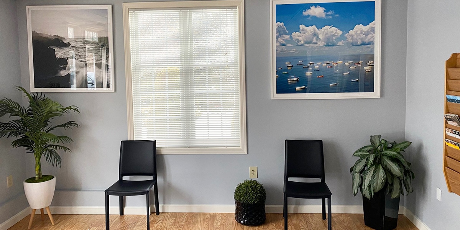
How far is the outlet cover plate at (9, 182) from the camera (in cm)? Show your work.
Opposite edges: (9, 175), (10, 187)
Real size ≈ 11.5 cm
Size in pixels = √((10 - 9)² + (187 - 175)²) = 12 px
Focal length ≈ 330 px
Distance from the camera = focal length × real size / size in pixels = 330 × 11.5 / 12 = 316.2 cm
